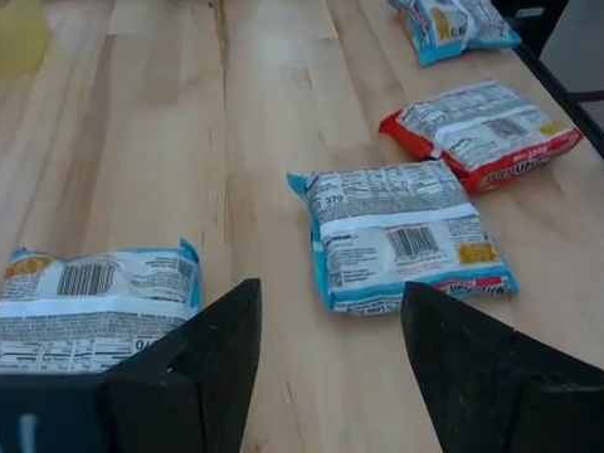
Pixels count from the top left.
In this photo, of pixel x=437, y=376 and pixel x=54, y=27, the more distant one is pixel x=54, y=27.
In this photo, of pixel x=279, y=292 and pixel x=321, y=128, the more distant one is pixel x=321, y=128.
In this photo, of pixel x=156, y=220 and pixel x=578, y=107, the more distant one is pixel x=578, y=107.
The distance from pixel x=54, y=27 to pixel x=578, y=107 is 24 inches.
Pixel x=524, y=242 lies at roughly 12 inches from the camera.
The Euclidean distance from pixel x=321, y=128 to pixel x=437, y=376 measures 13 inches.
